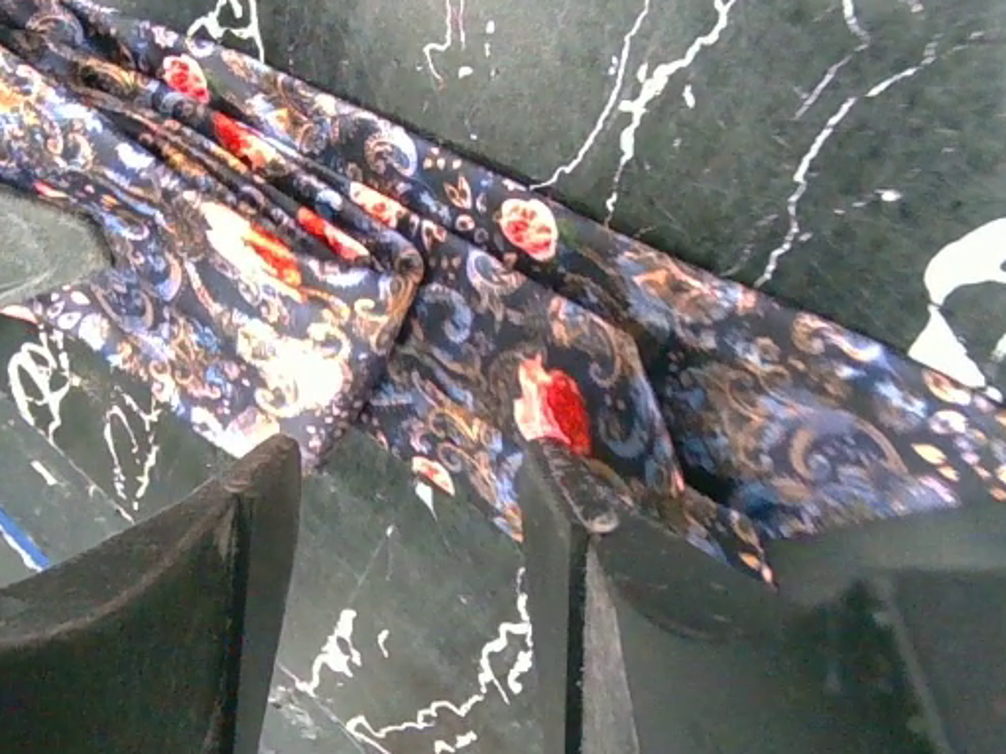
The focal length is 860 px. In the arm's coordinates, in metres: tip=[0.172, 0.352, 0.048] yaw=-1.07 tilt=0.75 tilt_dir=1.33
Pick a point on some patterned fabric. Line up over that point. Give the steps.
Patterned fabric: pixel (347, 286)
Where the gripper would land: (467, 411)
Offset right in the image ≈ -0.015 m
Offset up in the image ≈ 0.027 m
Image right, in the arm's axes = (cos(yaw), sin(yaw)) = (cos(-1.07), sin(-1.07)) = (0.480, -0.877)
Image up, in the arm's axes = (-sin(yaw), cos(yaw)) = (0.877, 0.480)
Move = offset right × image right + offset up × image up = -0.015 × (0.480, -0.877) + 0.027 × (0.877, 0.480) = (0.016, 0.026) m
Target = tip + move = (0.172, 0.352) + (0.016, 0.026) = (0.188, 0.378) m
Length of the move = √(0.016² + 0.026²) = 0.031 m
Lined up to begin with (within 0.02 m)? 0.031 ≥ 0.02, so no
